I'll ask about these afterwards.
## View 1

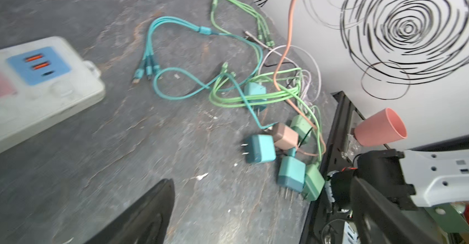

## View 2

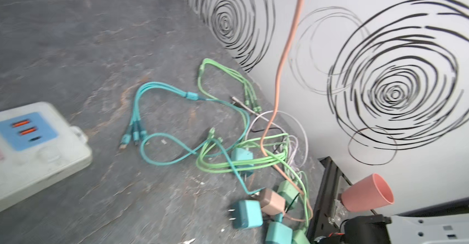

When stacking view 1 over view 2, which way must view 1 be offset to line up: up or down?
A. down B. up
A. down
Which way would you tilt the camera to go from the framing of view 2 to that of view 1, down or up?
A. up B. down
B. down
